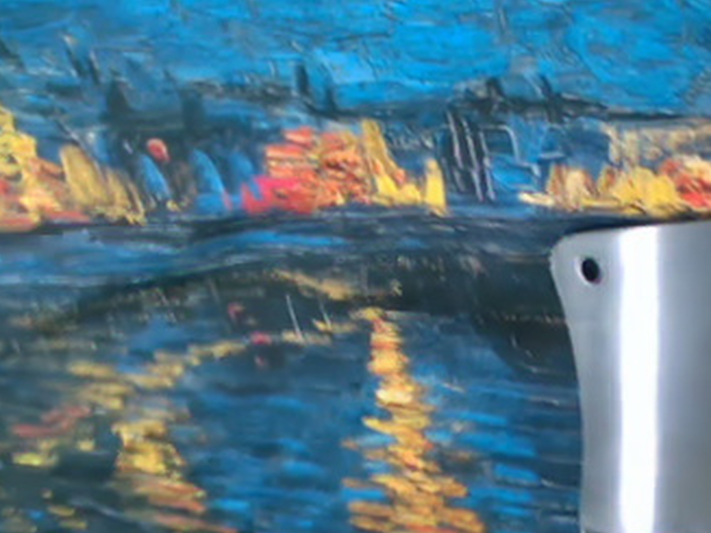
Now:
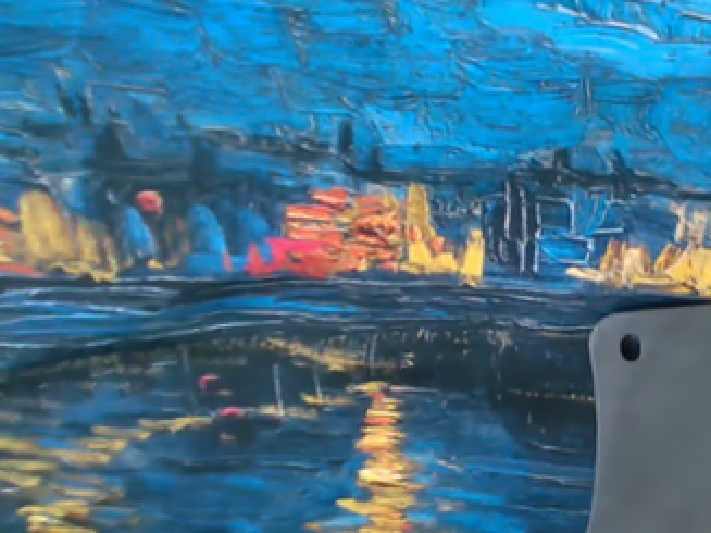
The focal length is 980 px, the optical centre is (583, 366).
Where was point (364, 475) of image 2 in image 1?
[381, 396]
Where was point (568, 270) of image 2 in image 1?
[520, 196]
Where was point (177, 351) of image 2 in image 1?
[206, 284]
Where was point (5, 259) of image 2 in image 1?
[58, 206]
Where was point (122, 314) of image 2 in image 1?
[154, 252]
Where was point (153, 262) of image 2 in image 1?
[170, 203]
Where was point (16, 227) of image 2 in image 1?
[61, 177]
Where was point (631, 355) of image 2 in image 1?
[593, 278]
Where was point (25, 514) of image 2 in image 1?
[116, 432]
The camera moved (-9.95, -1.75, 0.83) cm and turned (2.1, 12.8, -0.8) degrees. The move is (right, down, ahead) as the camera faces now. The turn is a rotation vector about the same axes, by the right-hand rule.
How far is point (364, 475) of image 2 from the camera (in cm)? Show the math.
Match in image 1: (381, 396)
Lens distortion: small
Corrected for the turn = (381, 396) rotated by (-2.1, -12.8, 0.8) degrees = (136, 431)
Parallax in x = 136 - 364 = -228 px
Pixels from centre = 136 - 583 = -447 px
Depth = (focal length · move right - pixels from centre · move ahead) / parallax = (980 · (-9.95) - (-447) · 0.83) / (-228) = (-9751 - (-371.01)) / (-228) = -9379.99 / (-228) = 41.1 cm
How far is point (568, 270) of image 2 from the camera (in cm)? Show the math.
Match in image 1: (520, 196)
Lens distortion: small
Corrected for the turn = (520, 196) rotated by (-2.1, -12.8, 0.8) degrees = (296, 224)
Parallax in x = 296 - 568 = -272 px
Pixels from centre = 296 - 583 = -287 px
Depth = (focal length · move right - pixels from centre · move ahead) / parallax = (980 · (-9.95) - (-287) · 0.83) / (-272) = (-9751 - (-238.21)) / (-272) = -9512.79 / (-272) = 35.0 cm
